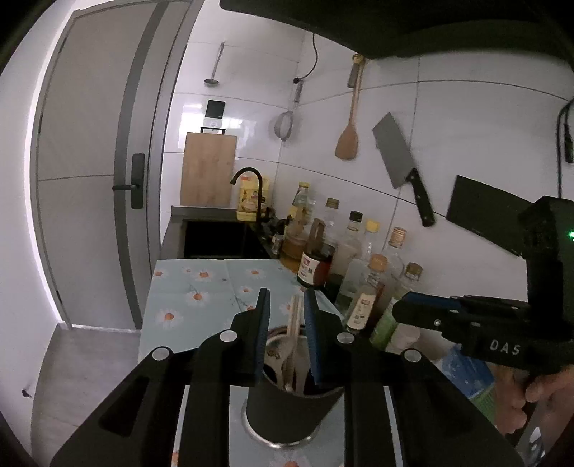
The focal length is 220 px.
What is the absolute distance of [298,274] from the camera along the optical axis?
659 millimetres

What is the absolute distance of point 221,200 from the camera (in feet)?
3.534

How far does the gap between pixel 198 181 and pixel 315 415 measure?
104.7cm

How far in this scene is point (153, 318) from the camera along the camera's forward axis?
38.6cm

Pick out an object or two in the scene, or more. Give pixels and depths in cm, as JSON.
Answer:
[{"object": "chopsticks", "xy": [294, 323], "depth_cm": 24.0}, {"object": "black utensil cup", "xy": [287, 410], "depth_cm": 16.5}, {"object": "cleaver", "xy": [398, 161], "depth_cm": 43.9}, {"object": "cutting board", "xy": [208, 168], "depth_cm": 98.5}, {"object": "spoon", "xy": [287, 355], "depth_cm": 23.5}]

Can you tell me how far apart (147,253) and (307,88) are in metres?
1.174

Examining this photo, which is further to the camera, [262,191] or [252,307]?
[262,191]

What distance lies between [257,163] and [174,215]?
49.9cm

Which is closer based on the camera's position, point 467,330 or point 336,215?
point 467,330

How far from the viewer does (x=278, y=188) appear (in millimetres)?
1122

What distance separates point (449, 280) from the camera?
0.337 metres

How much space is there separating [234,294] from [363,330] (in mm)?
327

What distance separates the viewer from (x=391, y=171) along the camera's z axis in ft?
1.535

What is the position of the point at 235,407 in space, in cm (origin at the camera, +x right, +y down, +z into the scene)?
(-8.1, 25.5, 26.1)

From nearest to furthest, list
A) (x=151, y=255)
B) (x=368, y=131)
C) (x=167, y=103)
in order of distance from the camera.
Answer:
(x=368, y=131) → (x=167, y=103) → (x=151, y=255)

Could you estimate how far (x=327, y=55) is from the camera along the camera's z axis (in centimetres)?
68.1

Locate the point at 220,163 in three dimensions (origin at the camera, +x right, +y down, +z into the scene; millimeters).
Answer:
(-333, -374, 999)

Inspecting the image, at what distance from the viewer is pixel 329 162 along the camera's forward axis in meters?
0.711
